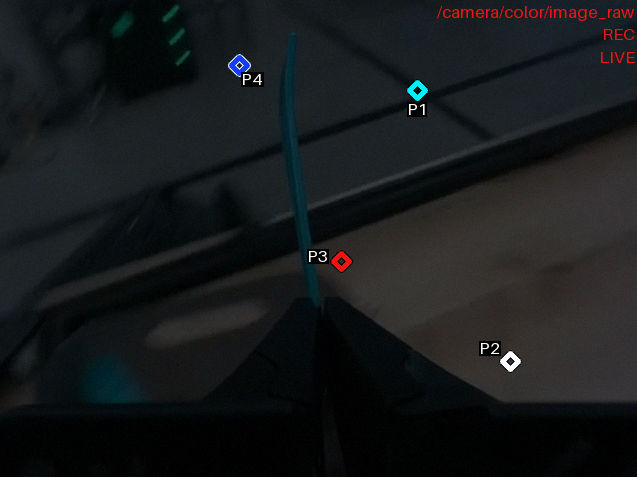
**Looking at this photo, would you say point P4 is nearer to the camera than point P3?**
no

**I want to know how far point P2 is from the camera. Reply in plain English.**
The distance from the camera to point P2 is 0.9 ft.

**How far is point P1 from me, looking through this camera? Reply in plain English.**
Point P1 has a depth from the camera of 7.2 ft.

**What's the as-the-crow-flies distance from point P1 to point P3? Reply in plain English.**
Straight-line distance, point P1 to point P3: 6.8 ft.

